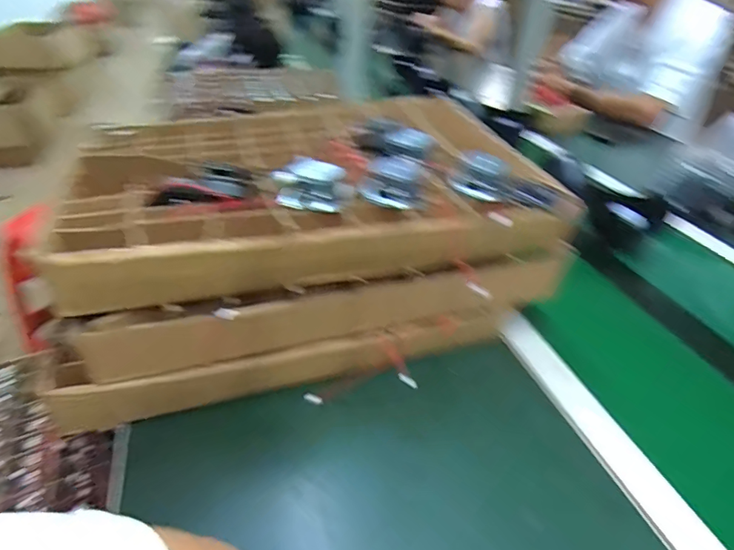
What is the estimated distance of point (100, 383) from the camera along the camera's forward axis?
0.365 m

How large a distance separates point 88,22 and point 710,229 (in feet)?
8.814

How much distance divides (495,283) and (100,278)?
350 millimetres

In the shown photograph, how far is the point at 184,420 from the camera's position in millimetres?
419

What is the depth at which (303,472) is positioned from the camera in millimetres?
479

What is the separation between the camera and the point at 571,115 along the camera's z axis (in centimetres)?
113.3

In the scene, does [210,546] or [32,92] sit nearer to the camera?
[210,546]

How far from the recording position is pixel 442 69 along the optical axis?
2234mm

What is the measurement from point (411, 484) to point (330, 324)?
0.200 meters

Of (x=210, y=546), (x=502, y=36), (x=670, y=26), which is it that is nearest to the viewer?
(x=210, y=546)

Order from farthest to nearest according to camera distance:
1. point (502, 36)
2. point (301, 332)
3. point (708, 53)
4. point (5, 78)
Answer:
point (502, 36), point (5, 78), point (708, 53), point (301, 332)

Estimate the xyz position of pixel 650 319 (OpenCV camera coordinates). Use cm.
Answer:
(30.9, 4.8, 50.2)

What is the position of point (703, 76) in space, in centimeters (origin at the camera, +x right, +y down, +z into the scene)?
(88.1, -51.9, 120.5)

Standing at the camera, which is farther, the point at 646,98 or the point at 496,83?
the point at 496,83

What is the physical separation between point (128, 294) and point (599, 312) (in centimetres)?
47.4

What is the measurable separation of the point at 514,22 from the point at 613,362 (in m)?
1.955

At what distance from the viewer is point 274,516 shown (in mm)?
472

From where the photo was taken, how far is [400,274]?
428 millimetres

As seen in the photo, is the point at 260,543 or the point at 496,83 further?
the point at 496,83

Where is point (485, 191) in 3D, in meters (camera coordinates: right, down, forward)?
(0.114, -0.080, 0.441)

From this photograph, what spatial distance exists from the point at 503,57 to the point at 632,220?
5.545 ft

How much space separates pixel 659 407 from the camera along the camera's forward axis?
49.1cm

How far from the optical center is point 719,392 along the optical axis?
18.34 inches
